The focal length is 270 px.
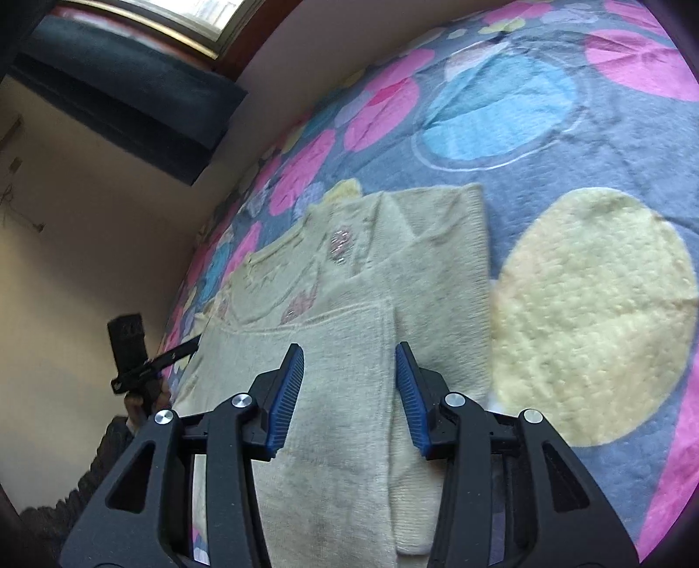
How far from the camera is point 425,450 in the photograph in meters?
0.063

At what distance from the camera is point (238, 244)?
0.479 meters

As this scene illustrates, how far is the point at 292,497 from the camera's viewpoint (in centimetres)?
12.1

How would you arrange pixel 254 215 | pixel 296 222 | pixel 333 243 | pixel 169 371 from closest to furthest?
pixel 333 243, pixel 296 222, pixel 254 215, pixel 169 371

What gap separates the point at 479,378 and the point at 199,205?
117.5 cm

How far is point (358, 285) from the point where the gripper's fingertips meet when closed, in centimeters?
5.2

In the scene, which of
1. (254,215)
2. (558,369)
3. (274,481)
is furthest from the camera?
(254,215)

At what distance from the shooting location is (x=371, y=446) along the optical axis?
107 mm

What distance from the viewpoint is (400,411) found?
10.8 centimetres

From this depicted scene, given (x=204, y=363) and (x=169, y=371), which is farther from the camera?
(x=169, y=371)

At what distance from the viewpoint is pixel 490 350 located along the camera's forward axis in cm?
9.6

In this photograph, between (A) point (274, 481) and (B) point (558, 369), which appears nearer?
(B) point (558, 369)

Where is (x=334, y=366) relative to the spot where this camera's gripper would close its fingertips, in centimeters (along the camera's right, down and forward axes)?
(-0.9, 1.2, 2.1)

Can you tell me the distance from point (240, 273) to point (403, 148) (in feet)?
0.928

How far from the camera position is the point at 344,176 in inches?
10.44

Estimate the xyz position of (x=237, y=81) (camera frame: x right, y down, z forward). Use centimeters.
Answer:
(-27.8, -50.4, 49.0)

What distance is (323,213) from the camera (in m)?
0.252

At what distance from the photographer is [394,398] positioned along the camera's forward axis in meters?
0.113

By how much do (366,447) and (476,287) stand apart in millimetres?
89

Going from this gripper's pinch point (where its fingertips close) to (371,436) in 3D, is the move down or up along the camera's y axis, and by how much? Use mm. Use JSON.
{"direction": "down", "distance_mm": 35}

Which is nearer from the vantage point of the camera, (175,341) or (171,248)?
(175,341)

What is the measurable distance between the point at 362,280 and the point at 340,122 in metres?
0.307

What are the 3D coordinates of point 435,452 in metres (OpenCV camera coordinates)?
(0.024, 0.047, 0.061)

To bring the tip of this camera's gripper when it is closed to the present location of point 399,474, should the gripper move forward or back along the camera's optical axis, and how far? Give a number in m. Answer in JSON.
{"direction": "back", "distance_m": 0.038}

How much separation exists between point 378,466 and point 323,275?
0.462 feet

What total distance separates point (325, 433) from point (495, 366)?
9.4 centimetres

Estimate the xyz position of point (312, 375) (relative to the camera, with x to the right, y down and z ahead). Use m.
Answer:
(-0.023, 0.058, 0.161)
